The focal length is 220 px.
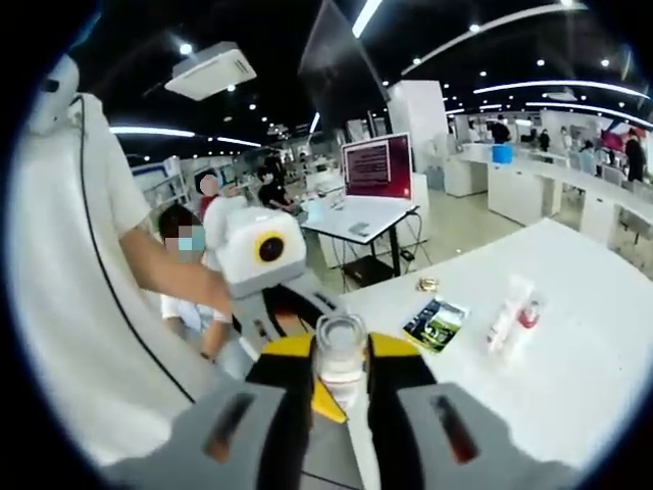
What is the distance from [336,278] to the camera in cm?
205.2

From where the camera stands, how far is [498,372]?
272mm

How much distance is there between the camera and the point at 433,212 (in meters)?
2.985

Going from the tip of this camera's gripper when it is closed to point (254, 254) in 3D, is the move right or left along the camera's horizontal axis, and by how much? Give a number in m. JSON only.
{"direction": "left", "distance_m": 0.076}

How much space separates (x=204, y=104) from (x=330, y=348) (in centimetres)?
454.8

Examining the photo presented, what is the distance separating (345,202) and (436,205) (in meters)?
2.853

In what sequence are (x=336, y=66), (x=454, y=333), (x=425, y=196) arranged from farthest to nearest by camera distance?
(x=425, y=196)
(x=336, y=66)
(x=454, y=333)

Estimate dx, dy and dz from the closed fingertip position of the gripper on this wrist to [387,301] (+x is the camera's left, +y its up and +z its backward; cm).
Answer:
(-12.1, -11.9, -44.0)

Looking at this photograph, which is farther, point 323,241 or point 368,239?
point 323,241

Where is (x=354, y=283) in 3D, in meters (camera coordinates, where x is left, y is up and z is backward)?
(-0.133, -0.395, -1.879)

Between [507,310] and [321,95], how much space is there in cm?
91.5

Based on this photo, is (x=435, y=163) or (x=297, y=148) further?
(x=297, y=148)

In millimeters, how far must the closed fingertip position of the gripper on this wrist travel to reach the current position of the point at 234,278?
100

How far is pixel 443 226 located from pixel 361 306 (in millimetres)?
2371

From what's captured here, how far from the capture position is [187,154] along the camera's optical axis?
13.909 feet

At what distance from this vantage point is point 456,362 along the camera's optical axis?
336 millimetres

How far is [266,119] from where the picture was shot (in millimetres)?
4810

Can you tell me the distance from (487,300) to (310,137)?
5359 millimetres

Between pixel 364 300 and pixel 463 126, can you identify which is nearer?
pixel 364 300

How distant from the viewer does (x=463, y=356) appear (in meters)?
0.341

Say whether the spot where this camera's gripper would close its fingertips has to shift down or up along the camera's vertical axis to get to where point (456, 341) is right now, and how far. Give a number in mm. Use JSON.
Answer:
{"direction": "down", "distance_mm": 172}

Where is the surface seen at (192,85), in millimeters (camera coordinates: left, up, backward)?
(1800, 1879, -1613)

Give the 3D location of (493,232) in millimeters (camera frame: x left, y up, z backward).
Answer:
(-1856, 82, -2100)

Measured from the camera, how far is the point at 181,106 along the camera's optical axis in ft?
8.077

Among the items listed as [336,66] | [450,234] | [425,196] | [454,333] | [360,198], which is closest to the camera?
[454,333]

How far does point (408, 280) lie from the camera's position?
2.073ft

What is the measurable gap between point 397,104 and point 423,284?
15.386 ft
